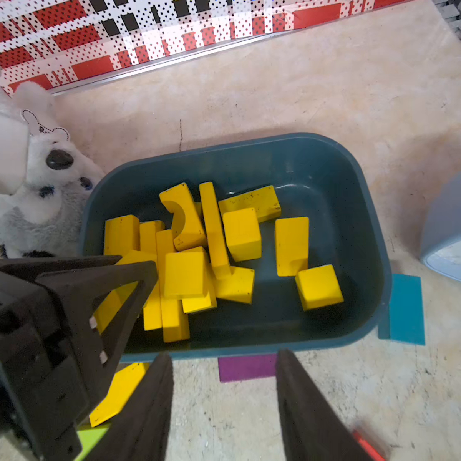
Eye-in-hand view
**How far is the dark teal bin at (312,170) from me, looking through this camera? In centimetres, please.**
25.9 centimetres.

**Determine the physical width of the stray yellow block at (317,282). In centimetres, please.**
3.3 centimetres.

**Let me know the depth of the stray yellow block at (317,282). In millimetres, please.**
218 millimetres.

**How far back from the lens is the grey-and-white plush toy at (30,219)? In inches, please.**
8.9 inches.

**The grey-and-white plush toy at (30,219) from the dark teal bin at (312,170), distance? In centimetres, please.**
26.5 centimetres.

